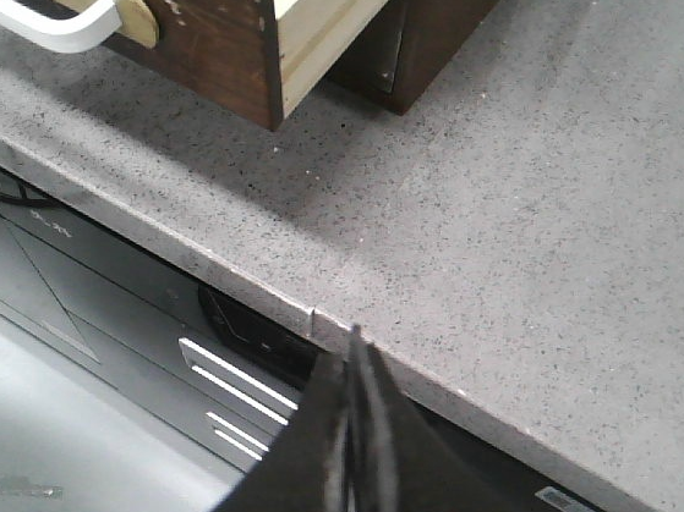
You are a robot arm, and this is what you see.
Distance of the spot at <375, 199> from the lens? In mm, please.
~404 millimetres

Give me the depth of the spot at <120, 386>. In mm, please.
~1141 millimetres

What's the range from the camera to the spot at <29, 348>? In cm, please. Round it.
~125 centimetres

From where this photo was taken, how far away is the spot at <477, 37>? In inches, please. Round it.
~20 inches

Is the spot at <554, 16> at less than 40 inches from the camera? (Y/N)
Y

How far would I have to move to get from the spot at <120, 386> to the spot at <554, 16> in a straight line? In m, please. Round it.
~0.97 metres

